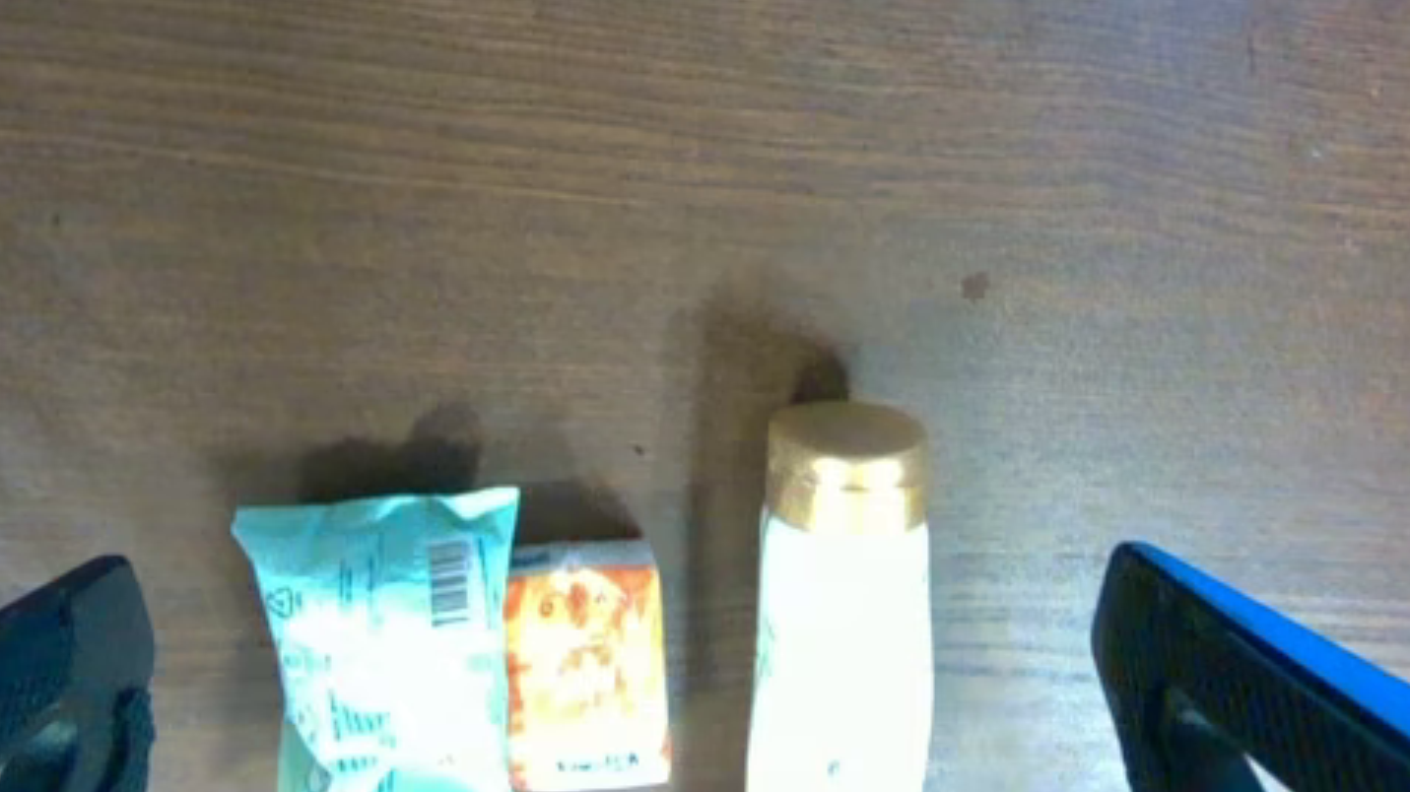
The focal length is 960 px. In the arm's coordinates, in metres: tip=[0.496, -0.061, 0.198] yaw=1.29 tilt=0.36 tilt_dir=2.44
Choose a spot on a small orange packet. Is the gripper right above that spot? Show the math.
Small orange packet: at (589, 746)
Going straight down, the gripper lands at: (528, 286)
Offset right in the picture ~ 0.018 m
Offset up in the picture ~ -0.141 m
Picture right, in the arm's axes = (cos(yaw), sin(yaw)) = (cos(1.29), sin(1.29)) = (0.277, 0.961)
Picture up, in the arm's axes = (-sin(yaw), cos(yaw)) = (-0.961, 0.277)
Move = offset right * picture right + offset up * picture up = 0.018 * (0.277, 0.961) + (-0.141) * (-0.961, 0.277) = (0.140, -0.022) m
Target = tip + move = (0.496, -0.061) + (0.140, -0.022) = (0.636, -0.083) m
Length of the move = sqrt(0.140**2 + (-0.022)**2) = 0.142 m
Lined up (within 0.02 m)? 0.142 >= 0.02, so no
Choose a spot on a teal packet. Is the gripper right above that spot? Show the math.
Teal packet: at (379, 571)
Going straight down, the gripper lands at: (528, 286)
Offset right in the picture ~ -0.043 m
Offset up in the picture ~ -0.077 m
Picture right, in the arm's axes = (cos(yaw), sin(yaw)) = (cos(1.29), sin(1.29)) = (0.277, 0.961)
Picture up, in the arm's axes = (-sin(yaw), cos(yaw)) = (-0.961, 0.277)
Move = offset right * picture right + offset up * picture up = -0.043 * (0.277, 0.961) + (-0.077) * (-0.961, 0.277) = (0.062, -0.063) m
Target = tip + move = (0.496, -0.061) + (0.062, -0.063) = (0.558, -0.124) m
Length of the move = sqrt(0.062**2 + (-0.063)**2) = 0.088 m
Lined up (within 0.02 m)? 0.088 >= 0.02, so no
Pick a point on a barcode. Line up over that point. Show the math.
Barcode: at (444, 548)
Going straight down, the gripper lands at: (528, 286)
Offset right in the picture ~ -0.026 m
Offset up in the picture ~ -0.073 m
Picture right, in the arm's axes = (cos(yaw), sin(yaw)) = (cos(1.29), sin(1.29)) = (0.277, 0.961)
Picture up, in the arm's axes = (-sin(yaw), cos(yaw)) = (-0.961, 0.277)
Move = offset right * picture right + offset up * picture up = -0.026 * (0.277, 0.961) + (-0.073) * (-0.961, 0.277) = (0.063, -0.045) m
Target = tip + move = (0.496, -0.061) + (0.063, -0.045) = (0.559, -0.106) m
Length of the move = sqrt(0.063**2 + (-0.045)**2) = 0.077 m
Lined up before the move (within 0.02 m)? 0.077 >= 0.02, so no
